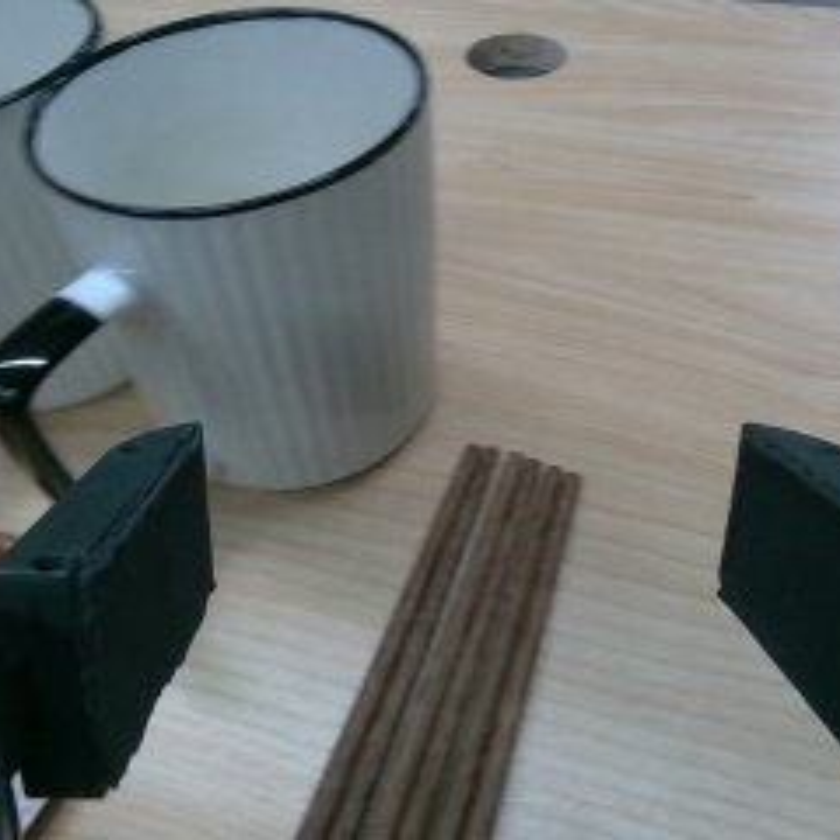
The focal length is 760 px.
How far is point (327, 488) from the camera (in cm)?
21.3
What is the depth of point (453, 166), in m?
0.314
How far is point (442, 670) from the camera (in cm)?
17.2
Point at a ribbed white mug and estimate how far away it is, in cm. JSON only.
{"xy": [229, 145], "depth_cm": 20.7}
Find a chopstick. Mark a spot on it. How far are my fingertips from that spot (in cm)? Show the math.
Where the fingertips would meet: at (460, 463), depth ≈ 11.2 cm
Chopstick: at (421, 757), depth ≈ 16.1 cm
Ahead = object depth - fingertip depth = 16.1 - 11.2 = 4.9 cm
Right of the fingertips ≈ -0.4 cm
Down from the fingertips ≈ 6.5 cm
Distance = √(ahead² + right² + down²) = √(4.9² + (-0.4)² + 6.5²) = 8.1 cm
